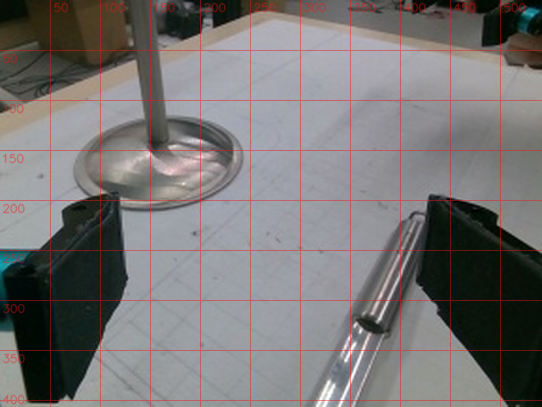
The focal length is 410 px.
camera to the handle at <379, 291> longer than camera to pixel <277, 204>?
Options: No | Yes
No
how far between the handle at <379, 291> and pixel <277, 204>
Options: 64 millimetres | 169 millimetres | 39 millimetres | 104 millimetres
104 millimetres
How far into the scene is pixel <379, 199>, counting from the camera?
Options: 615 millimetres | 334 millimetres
334 millimetres
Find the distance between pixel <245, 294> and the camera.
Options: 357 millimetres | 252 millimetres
252 millimetres
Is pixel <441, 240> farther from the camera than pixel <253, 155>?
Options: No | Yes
No
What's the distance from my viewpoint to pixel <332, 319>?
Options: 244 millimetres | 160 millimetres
244 millimetres
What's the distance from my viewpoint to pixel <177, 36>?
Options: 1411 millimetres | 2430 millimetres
2430 millimetres
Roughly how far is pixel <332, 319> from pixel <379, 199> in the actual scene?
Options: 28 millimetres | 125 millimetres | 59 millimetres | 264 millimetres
125 millimetres
